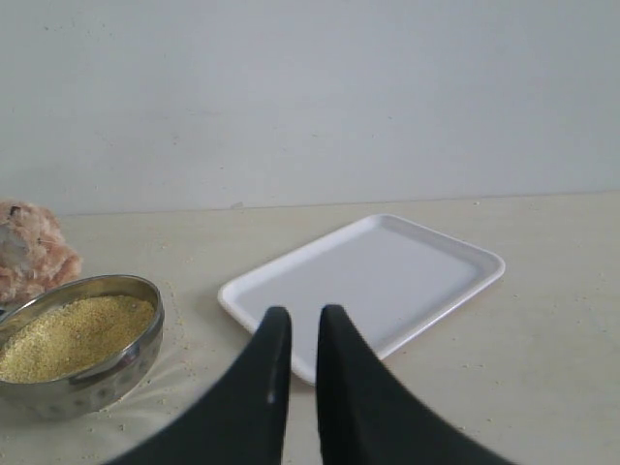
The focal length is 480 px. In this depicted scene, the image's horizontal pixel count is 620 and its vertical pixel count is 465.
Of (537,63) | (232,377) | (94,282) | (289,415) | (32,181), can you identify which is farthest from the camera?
(32,181)

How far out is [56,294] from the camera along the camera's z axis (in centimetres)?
44.3

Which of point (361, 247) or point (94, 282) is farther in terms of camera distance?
point (361, 247)

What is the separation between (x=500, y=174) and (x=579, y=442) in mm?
392

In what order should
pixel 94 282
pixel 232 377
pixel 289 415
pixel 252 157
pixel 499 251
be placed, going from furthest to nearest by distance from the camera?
pixel 252 157
pixel 499 251
pixel 94 282
pixel 289 415
pixel 232 377

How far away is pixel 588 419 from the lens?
0.335 metres

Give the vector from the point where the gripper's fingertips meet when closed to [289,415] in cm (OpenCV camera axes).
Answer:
(-1.4, 12.3, 24.6)

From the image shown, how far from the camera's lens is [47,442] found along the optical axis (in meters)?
0.369

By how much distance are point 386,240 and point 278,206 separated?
0.196 metres

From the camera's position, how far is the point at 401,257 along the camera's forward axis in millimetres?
547

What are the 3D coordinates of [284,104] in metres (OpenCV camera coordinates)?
(-0.032, -0.145, 0.642)

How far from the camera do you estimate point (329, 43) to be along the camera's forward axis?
1.956 ft

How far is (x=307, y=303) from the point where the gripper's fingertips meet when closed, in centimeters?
37.3

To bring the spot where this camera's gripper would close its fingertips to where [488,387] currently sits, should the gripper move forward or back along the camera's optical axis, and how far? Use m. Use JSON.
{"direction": "forward", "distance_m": 0.250}

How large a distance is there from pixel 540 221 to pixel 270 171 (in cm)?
36.0

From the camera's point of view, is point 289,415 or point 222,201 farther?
point 222,201

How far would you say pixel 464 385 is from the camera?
1.228 feet

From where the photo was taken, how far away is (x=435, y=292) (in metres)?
0.483

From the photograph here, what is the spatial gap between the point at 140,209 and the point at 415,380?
52.7cm

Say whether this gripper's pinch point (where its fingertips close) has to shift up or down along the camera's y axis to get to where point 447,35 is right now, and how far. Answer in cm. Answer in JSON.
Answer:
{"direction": "up", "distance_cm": 24.2}

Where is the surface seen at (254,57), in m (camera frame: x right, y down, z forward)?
(-0.069, -0.199, 0.618)

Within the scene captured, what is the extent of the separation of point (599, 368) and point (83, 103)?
68.4 centimetres

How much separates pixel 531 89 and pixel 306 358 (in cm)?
42.7

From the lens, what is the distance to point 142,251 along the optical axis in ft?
2.082

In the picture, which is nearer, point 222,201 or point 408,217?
point 408,217

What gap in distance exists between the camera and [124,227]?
0.711 meters

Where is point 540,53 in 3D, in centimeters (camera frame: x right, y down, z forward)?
(27.4, -18.7, 56.9)
